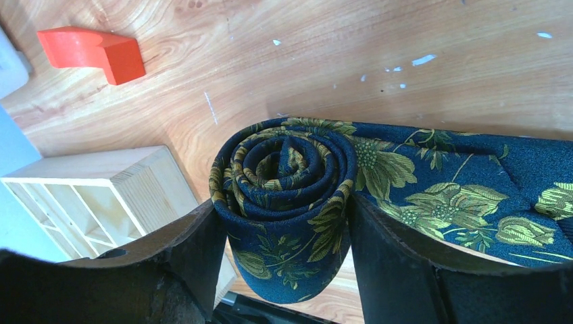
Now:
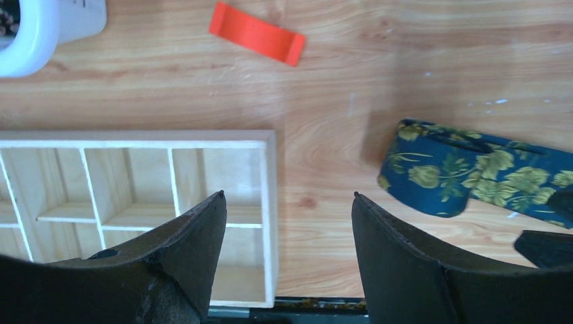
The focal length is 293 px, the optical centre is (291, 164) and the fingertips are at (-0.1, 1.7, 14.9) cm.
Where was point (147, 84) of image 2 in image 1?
[78, 114]
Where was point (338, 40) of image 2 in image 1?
[159, 27]
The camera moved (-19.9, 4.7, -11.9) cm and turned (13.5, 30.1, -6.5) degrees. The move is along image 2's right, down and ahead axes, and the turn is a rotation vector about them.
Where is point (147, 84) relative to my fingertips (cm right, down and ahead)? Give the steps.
Match in image 1: (78, 114)
Lens distortion: small
Corrected for the turn = (78, 114) rotated by (-13.5, -30.1, 6.5) degrees = (-330, 113)
Shift in x = -330 - 147 = -477 px
Pixels from centre = -330 - 291 = -621 px
Depth = (focal length * move right - pixels from centre * move ahead) / shift = (293 * (-19.9) - (-621) * (-11.9)) / (-477) = (-5830.7 - 7389.9) / (-477) = -13220.6 / (-477) = 27.7 cm
Right of the camera = (x - centre x) * depth / focal length = (147 - 291) * 27.7 / 293 = -13.6 cm
Down from the camera = (y - centre y) * depth / focal length = (84 - 164) * 27.7 / 293 = -7.6 cm
From the fingertips = (right, down, depth) - fingertips = (-13.6, -7.6, 27.7) - (-0.1, 1.7, 14.9) = (-13.5, -9.3, 12.8) cm
If I closed now, would that point be between the fingertips? no
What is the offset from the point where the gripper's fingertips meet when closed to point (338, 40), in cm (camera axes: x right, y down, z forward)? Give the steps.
Match in image 1: (159, 27)
Lens distortion: small
Corrected for the turn = (159, 27) rotated by (-13.5, -30.1, 6.5) degrees = (-56, 32)
Shift in x = -56 - 338 = -394 px
Pixels from centre = -56 - 291 = -347 px
Depth = (focal length * move right - pixels from centre * move ahead) / shift = (293 * (-19.9) - (-347) * (-11.9)) / (-394) = (-5830.7 - 4129.3) / (-394) = -9960 / (-394) = 25.3 cm
Right of the camera = (x - centre x) * depth / focal length = (338 - 291) * 25.3 / 293 = 4.1 cm
Down from the camera = (y - centre y) * depth / focal length = (40 - 164) * 25.3 / 293 = -10.7 cm
From the fingertips = (right, down, depth) - fingertips = (4.1, -10.7, 25.3) - (-0.1, 1.7, 14.9) = (4.2, -12.4, 10.4) cm
If I closed now, would that point be between the fingertips? no
